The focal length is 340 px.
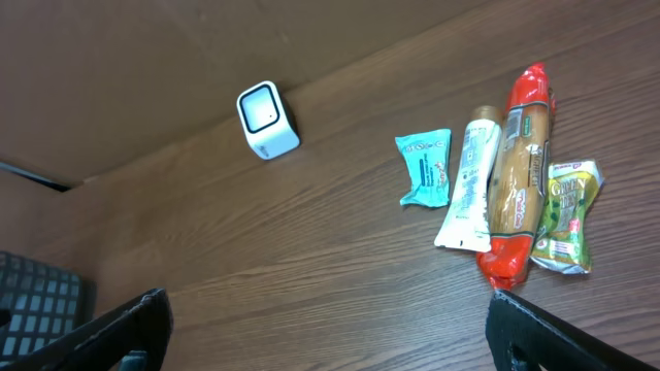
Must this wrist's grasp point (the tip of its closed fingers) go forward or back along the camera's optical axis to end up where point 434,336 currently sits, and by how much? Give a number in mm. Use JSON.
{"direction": "forward", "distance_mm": 332}

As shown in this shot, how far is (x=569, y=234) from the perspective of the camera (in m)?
0.36

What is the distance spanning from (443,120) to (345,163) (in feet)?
0.59

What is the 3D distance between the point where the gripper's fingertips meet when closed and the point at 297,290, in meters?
0.46

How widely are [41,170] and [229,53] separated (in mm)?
683

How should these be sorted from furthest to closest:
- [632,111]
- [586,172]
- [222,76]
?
[222,76] → [632,111] → [586,172]

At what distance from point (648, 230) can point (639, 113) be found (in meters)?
0.16

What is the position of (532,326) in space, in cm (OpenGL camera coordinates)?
(4.6, -3.2, -7.4)

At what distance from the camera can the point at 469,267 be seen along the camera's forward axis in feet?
1.46

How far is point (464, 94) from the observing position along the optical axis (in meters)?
0.55

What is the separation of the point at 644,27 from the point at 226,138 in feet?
2.46

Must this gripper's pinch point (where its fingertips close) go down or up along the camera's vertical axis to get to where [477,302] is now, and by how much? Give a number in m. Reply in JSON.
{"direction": "down", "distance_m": 0.115}

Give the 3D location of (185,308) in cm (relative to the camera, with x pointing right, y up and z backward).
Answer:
(-26.0, -22.8, -61.0)

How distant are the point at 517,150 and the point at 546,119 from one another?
55mm

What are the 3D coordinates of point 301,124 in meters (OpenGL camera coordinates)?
(-0.051, 0.122, -0.681)

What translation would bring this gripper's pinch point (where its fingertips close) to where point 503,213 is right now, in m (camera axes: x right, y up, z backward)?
(0.219, -0.002, -0.318)

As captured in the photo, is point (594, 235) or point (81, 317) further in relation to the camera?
point (81, 317)

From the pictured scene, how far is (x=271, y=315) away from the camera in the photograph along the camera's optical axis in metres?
0.53

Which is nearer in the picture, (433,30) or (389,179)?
(389,179)

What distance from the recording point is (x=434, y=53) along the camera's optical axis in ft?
2.02

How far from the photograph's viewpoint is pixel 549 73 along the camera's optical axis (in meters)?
0.51

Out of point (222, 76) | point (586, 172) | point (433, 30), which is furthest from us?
point (222, 76)

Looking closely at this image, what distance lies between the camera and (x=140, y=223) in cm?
76.2

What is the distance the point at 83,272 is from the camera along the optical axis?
774 millimetres

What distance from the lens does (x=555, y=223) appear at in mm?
395

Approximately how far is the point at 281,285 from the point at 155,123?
1.705ft

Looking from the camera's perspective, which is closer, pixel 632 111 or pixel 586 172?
pixel 586 172
